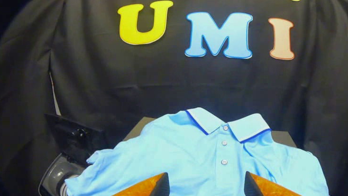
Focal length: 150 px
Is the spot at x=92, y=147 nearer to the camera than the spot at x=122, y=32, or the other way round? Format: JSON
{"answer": "spot at x=122, y=32"}
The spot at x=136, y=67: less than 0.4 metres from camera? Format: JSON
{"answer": false}
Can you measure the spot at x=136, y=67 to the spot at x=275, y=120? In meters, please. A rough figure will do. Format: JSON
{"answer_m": 0.95}
